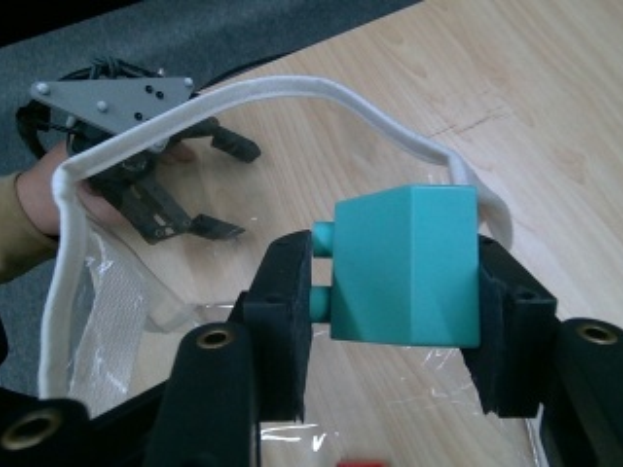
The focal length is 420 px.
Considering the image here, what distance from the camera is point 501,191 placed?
13.70 inches

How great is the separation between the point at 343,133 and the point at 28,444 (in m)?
0.362

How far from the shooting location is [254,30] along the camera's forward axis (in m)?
1.325

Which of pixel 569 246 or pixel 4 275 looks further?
pixel 4 275

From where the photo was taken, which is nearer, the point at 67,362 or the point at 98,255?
the point at 67,362

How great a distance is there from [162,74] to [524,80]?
0.318 meters

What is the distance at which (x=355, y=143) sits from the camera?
0.385 meters

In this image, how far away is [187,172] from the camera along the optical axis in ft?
1.312

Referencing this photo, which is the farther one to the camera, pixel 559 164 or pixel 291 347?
pixel 559 164

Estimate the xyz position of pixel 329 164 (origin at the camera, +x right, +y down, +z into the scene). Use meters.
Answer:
(0.017, -0.062, 0.381)

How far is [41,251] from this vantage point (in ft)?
1.149

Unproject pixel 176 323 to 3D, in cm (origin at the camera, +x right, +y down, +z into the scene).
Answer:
(-10.5, 7.1, 34.2)

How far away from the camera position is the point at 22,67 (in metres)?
1.399

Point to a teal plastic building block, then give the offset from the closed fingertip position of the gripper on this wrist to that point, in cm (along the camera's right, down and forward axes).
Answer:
(407, 265), offset (0.1, 0.0, -2.8)

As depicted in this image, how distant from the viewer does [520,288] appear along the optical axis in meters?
0.072

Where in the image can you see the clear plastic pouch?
(226, 117)

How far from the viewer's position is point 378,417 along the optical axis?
0.979ft
